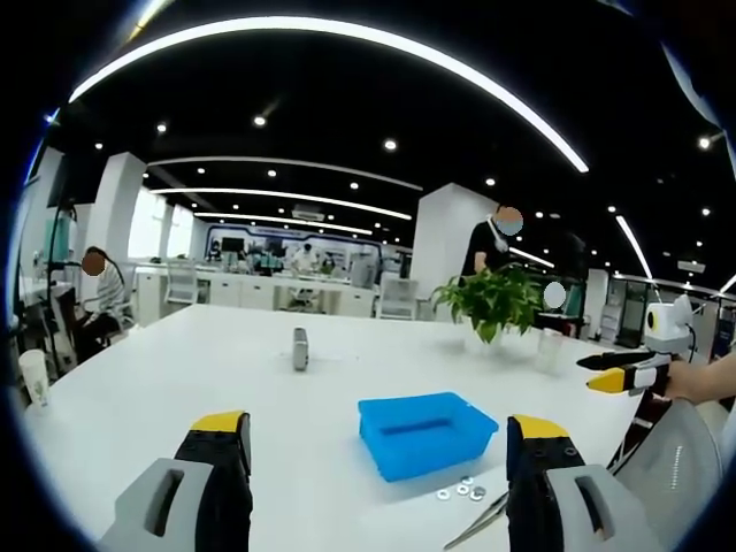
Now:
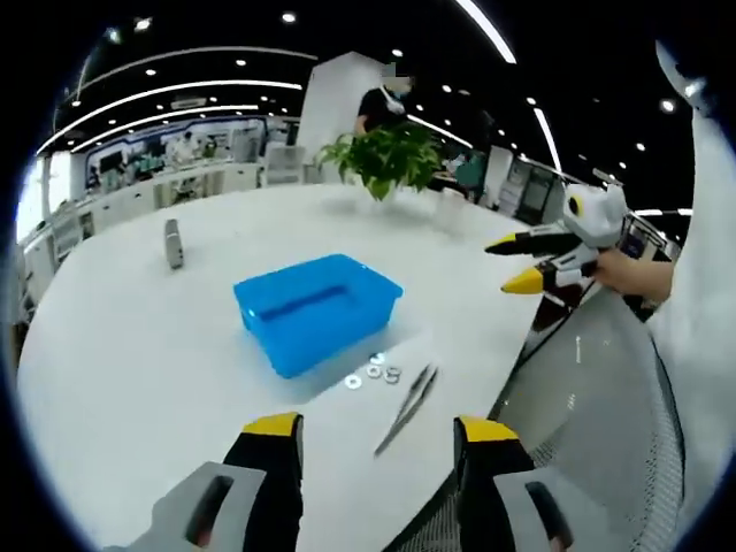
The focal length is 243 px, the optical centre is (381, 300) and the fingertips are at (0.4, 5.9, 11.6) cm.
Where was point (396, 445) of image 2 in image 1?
[466, 544]
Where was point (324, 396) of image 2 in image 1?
[417, 501]
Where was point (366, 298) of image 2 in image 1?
[467, 430]
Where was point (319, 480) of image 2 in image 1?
out of view
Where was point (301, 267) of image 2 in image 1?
[418, 398]
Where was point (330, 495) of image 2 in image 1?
out of view
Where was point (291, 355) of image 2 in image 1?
[397, 465]
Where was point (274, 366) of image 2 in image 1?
[380, 470]
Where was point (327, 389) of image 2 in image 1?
[420, 495]
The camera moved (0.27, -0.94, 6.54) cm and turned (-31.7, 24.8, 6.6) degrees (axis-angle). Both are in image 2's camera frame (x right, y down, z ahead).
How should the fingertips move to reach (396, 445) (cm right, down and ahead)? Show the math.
In image 1: (466, 544)
Lens distortion: too large to triangulate
Estimated depth ~ 18.1 cm
Right of the camera ~ 1.2 cm
Down from the camera ~ 12.3 cm
Offset = (right, down, depth) - fingertips = (1.2, 12.3, 18.1) - (0.4, 5.9, 11.6) = (0.8, 6.4, 6.5) cm
If I closed now, would that point be between the fingertips? no
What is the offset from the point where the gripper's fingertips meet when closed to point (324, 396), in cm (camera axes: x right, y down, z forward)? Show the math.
In image 1: (417, 501)
Lens distortion: too large to triangulate
Estimated depth ~ 21.1 cm
Right of the camera ~ -5.3 cm
Down from the camera ~ 8.9 cm
Offset = (right, down, depth) - fingertips = (-5.3, 8.9, 21.1) - (0.4, 5.9, 11.6) = (-5.7, 3.0, 9.5) cm
If I closed now, would that point be between the fingertips? no
